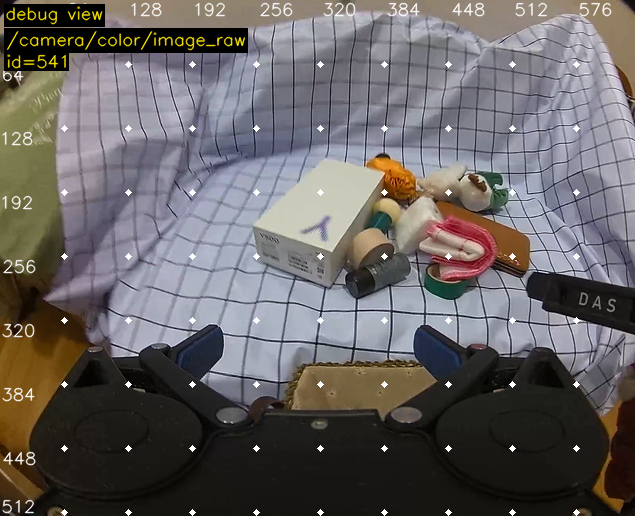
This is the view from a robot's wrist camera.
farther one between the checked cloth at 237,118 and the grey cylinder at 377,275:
the checked cloth
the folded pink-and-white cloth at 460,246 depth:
272 mm
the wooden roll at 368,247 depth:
299 mm
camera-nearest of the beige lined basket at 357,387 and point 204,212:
the beige lined basket at 357,387
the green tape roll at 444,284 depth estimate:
282 mm
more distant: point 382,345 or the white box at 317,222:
the white box at 317,222
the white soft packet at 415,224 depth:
336 mm
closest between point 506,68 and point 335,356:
point 335,356
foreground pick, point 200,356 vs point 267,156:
point 200,356
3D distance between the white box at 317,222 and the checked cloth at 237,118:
283 mm
